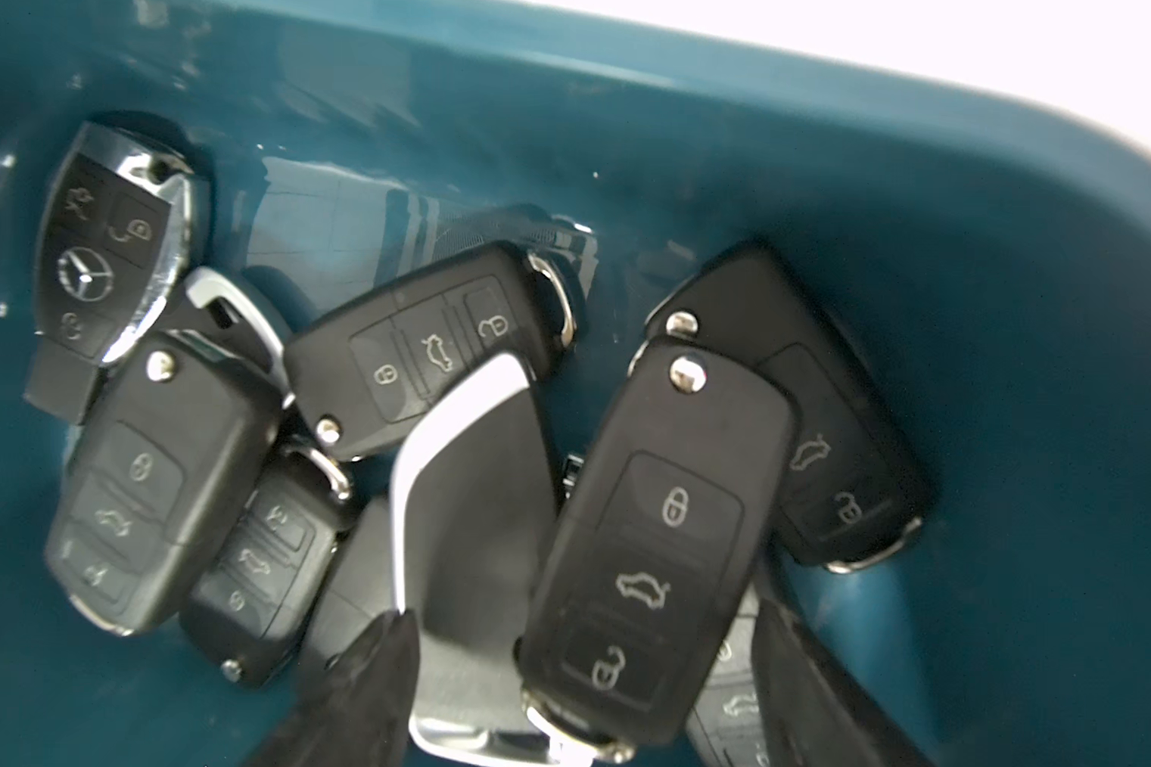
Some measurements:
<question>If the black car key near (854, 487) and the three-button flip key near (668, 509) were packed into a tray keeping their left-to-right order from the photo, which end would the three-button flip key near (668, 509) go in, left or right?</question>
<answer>left</answer>
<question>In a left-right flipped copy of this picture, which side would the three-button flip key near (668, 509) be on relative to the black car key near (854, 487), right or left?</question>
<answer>right</answer>
